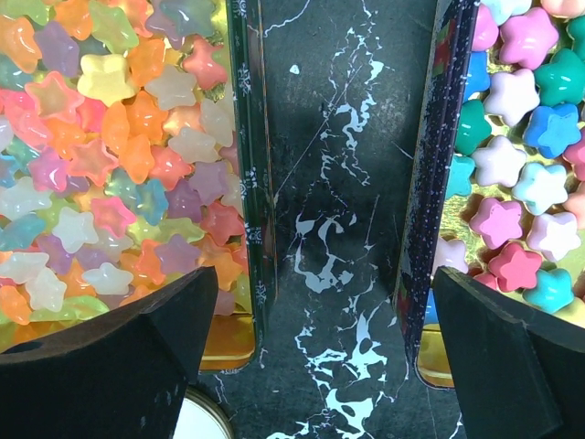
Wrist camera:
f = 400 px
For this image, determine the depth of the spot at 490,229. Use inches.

Roughly 6.7 in.

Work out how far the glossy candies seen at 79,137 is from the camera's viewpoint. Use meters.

Roughly 0.185 m.

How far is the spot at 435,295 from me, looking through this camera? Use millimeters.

Roughly 142 mm.

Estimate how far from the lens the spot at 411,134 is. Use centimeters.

Roughly 18.3 cm.

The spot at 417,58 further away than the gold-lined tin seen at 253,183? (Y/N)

Y.

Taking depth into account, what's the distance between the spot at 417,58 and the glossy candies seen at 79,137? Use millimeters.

Roughly 155 mm.

